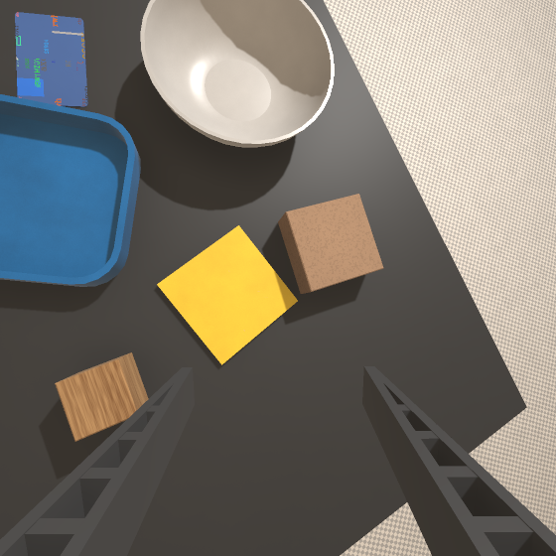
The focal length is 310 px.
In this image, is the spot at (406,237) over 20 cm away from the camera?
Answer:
yes
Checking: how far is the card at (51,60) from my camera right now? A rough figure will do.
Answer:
28 cm
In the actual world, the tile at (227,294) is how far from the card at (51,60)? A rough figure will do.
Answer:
26 cm
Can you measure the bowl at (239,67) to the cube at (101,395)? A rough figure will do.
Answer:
32 cm
